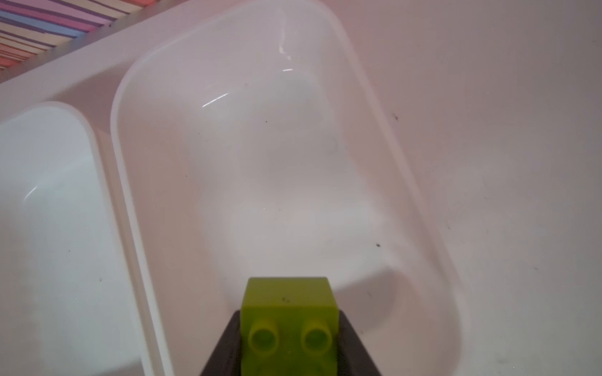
dist the surface at (488, 281) to the surface at (156, 357) - 22.5 centimetres
farther target (the surface at (156, 357), the surface at (154, 112)) - the surface at (154, 112)
the surface at (156, 254) depth - 15.5 centimetres
the surface at (35, 146) camera range - 18.9 centimetres
point-to-point distance the surface at (154, 112)–the surface at (35, 146) - 11.1 centimetres
the surface at (488, 281) distance from viewpoint - 18.6 centimetres
